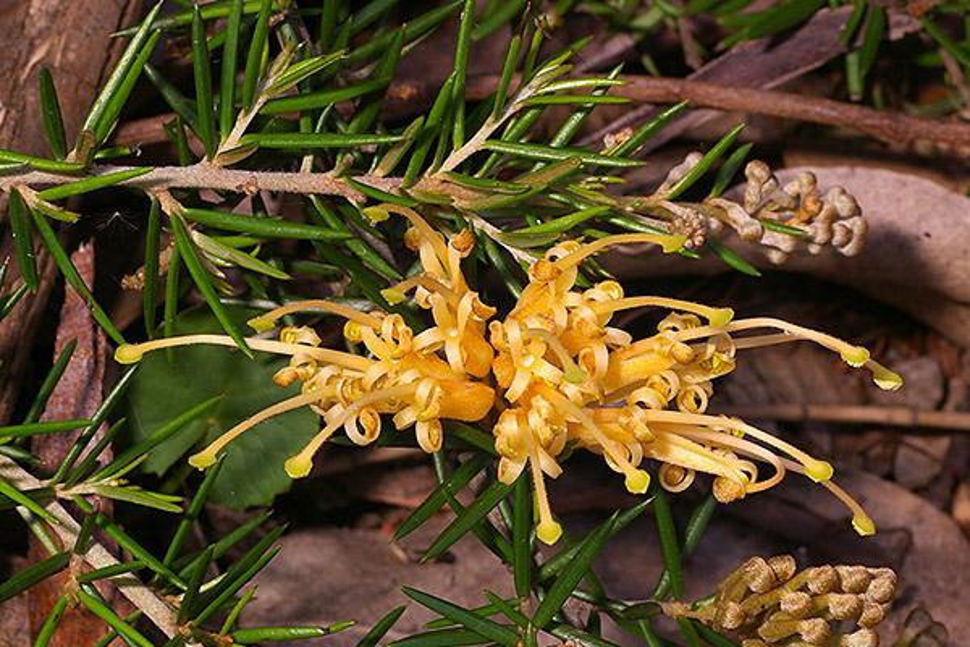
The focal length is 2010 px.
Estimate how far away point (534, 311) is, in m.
0.15
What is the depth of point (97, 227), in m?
0.19
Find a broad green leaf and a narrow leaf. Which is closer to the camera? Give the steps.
Broad green leaf: pixel (235, 406), depth ≈ 20.1 cm
Narrow leaf: pixel (202, 84), depth ≈ 15.9 cm
Depths: 15.9 < 20.1
Answer: narrow leaf
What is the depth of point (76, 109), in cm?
18.0
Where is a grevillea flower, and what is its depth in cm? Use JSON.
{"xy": [542, 372], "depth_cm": 14.9}
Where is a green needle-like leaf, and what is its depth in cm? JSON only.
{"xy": [262, 225], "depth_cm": 16.3}
